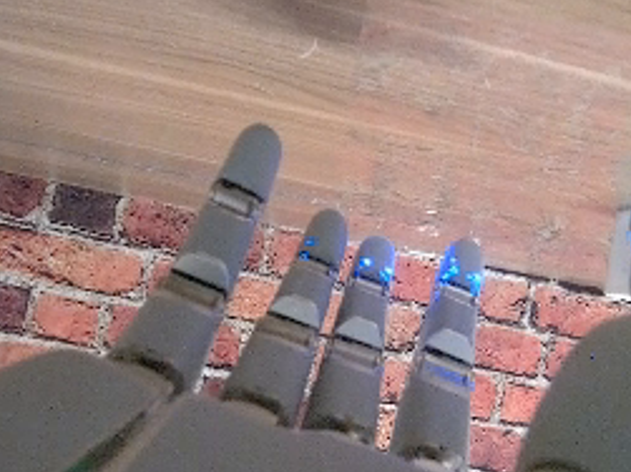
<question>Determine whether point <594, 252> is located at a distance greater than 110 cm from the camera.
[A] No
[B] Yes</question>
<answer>[A] No</answer>
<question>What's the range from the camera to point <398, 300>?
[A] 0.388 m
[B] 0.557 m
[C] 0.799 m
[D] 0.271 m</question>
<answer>[C] 0.799 m</answer>
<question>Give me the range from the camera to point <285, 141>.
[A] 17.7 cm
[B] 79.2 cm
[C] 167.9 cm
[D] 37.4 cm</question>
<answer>[D] 37.4 cm</answer>
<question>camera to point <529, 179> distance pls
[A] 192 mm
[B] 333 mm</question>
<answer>[B] 333 mm</answer>
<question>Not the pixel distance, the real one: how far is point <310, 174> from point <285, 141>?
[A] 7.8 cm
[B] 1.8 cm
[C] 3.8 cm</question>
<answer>[A] 7.8 cm</answer>
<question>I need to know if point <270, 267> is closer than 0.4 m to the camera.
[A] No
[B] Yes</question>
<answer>[A] No</answer>
